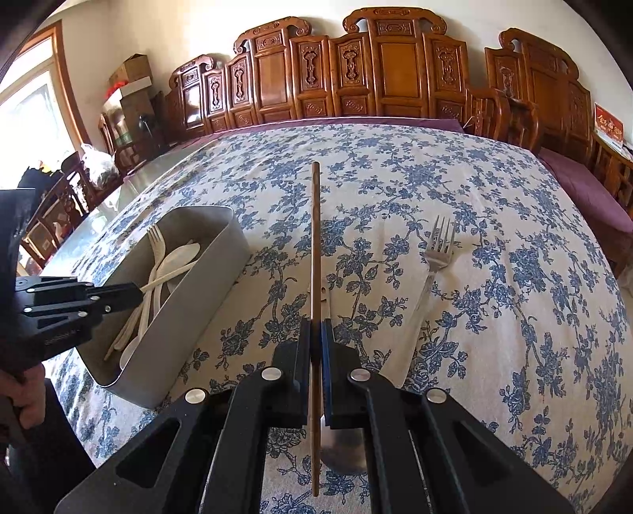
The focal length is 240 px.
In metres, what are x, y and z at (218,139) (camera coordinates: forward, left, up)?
(0.713, 0.336, 0.442)

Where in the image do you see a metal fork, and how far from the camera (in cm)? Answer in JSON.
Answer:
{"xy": [435, 257], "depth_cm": 21.6}

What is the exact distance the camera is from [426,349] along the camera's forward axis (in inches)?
6.24

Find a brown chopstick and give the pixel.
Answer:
(315,237)

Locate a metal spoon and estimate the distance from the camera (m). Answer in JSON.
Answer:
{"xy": [344, 459], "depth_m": 0.116}

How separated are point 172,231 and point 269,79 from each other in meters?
1.33

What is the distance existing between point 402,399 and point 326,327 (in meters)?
0.05

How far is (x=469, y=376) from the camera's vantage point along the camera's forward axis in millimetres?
135

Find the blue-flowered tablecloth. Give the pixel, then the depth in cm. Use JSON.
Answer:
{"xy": [455, 190], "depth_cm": 29.1}

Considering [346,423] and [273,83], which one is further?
[273,83]

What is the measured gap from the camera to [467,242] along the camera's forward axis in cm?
22.2

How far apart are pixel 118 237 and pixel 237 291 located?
0.36 metres

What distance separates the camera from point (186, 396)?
0.06 meters

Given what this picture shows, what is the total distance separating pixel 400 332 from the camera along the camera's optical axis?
0.565ft

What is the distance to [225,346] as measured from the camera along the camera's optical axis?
0.615 feet

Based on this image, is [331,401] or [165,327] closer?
[331,401]

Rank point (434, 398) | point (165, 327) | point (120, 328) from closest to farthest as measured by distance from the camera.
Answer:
point (434, 398)
point (165, 327)
point (120, 328)

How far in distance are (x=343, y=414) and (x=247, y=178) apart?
41.5 centimetres

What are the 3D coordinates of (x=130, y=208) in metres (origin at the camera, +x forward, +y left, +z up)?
(0.471, 0.465, 0.147)

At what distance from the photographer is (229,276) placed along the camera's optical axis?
22.7 cm

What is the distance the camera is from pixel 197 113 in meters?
1.38
